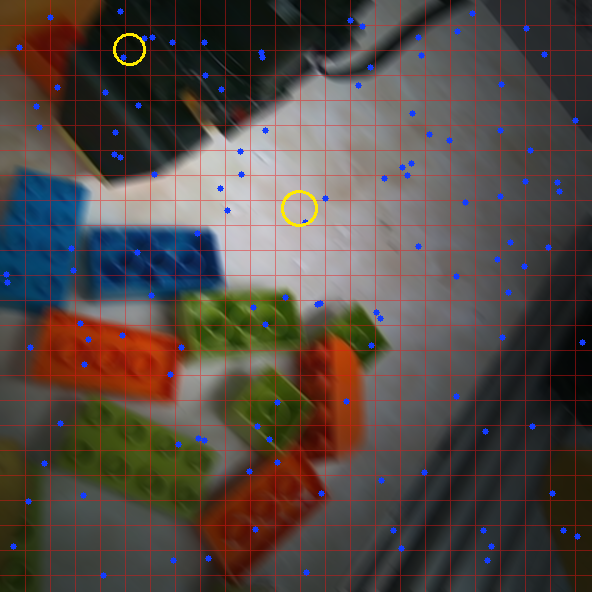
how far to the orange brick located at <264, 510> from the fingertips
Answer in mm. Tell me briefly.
Looks like 172 mm.

